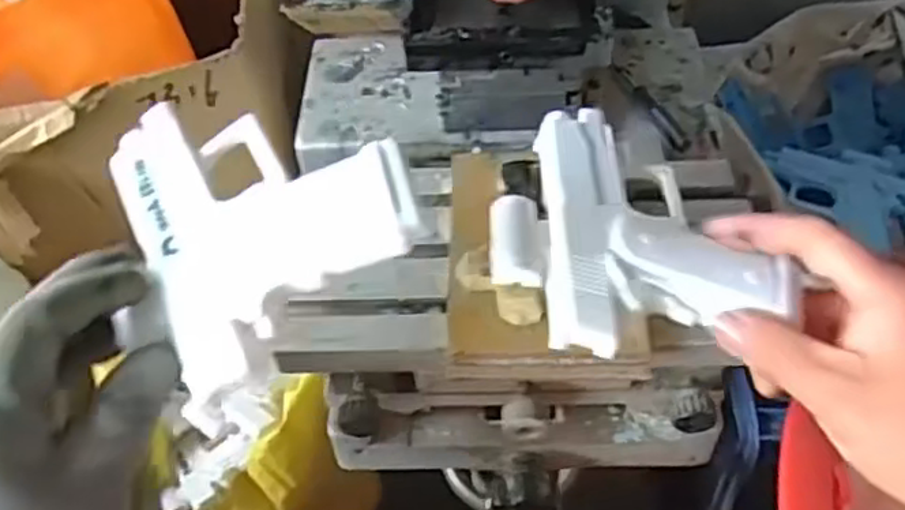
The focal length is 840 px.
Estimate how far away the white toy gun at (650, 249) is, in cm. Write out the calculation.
Edges: (545, 277), (801, 275)
True size ≈ 11.4 cm
Size in pixels = √((801 - 545)² + (277 - 275)²) = 256 px
Distance = focal length × true size / size in pixels = 840 × 11.4 / 256 = 37.4 cm
